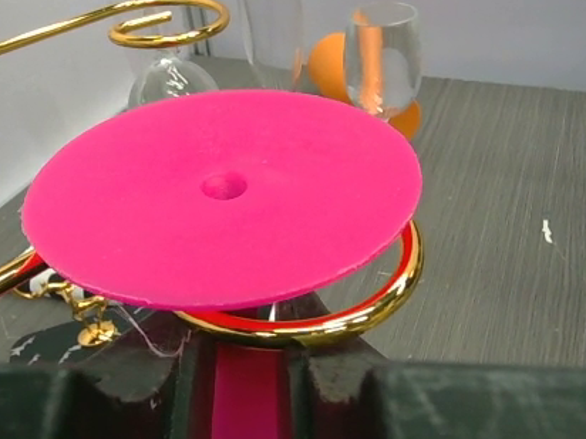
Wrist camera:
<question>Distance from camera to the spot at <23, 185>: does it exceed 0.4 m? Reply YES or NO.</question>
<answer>YES</answer>
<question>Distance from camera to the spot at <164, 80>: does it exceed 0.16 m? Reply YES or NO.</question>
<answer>YES</answer>
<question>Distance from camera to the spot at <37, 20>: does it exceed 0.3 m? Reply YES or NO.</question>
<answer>YES</answer>
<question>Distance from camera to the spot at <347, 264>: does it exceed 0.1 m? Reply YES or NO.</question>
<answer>NO</answer>
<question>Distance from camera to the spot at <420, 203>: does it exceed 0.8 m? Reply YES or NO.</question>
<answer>NO</answer>
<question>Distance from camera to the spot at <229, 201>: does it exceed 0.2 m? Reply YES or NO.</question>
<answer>NO</answer>
